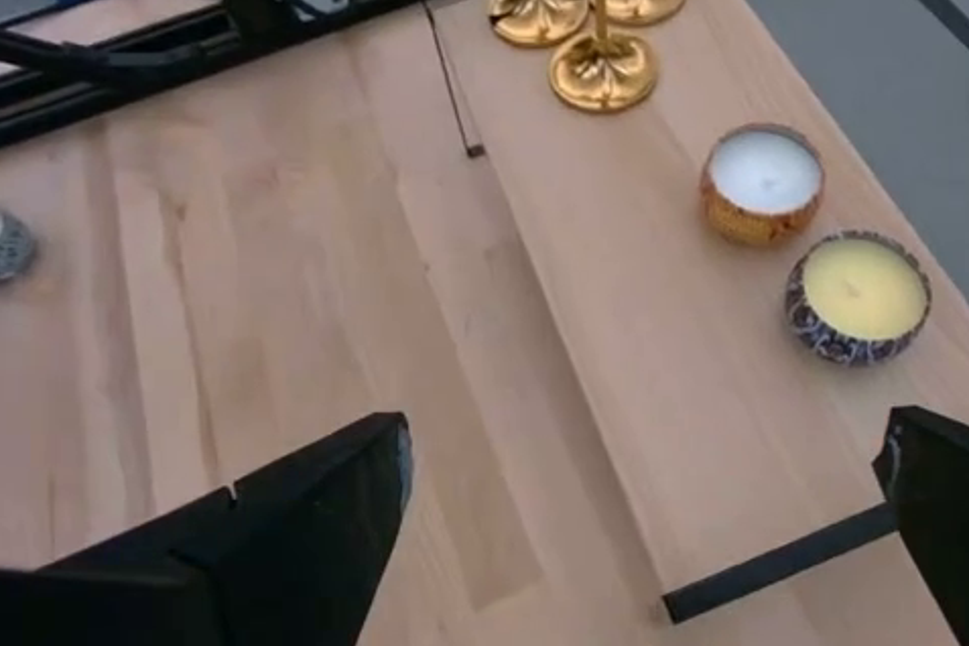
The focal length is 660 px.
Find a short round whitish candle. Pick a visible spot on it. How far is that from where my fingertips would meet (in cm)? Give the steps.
Where the fingertips would meet: at (644, 431), depth ≈ 10.9 cm
Short round whitish candle: at (762, 177), depth ≈ 32.8 cm
Forward = object depth − fingertip depth = 32.8 − 10.9 = 21.9 cm
Right of the fingertips ≈ 8.1 cm
Down from the fingertips ≈ -8.9 cm
Total distance = √(forward² + right² + down²) = √(21.9² + 8.1² + (-8.9)²) = 25.0 cm
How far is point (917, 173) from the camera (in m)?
1.554
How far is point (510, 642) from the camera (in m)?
0.413
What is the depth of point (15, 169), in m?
0.612
